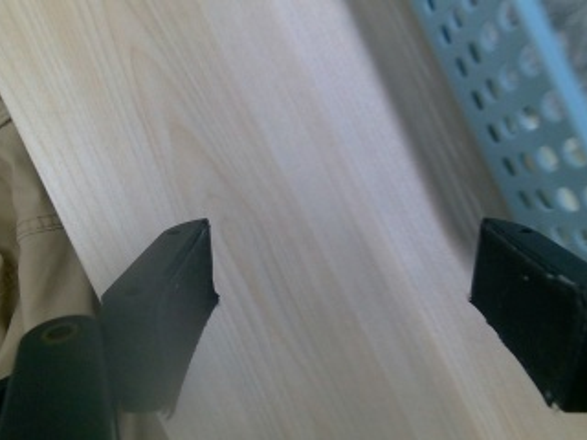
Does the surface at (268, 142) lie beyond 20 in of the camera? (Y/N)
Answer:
N
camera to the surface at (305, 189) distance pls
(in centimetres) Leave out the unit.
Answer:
19.0
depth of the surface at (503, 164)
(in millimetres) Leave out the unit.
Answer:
161
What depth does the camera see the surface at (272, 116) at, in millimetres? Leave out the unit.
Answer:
191
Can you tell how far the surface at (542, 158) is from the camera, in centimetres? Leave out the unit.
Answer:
13.0
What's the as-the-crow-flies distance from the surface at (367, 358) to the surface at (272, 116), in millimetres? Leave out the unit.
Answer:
124
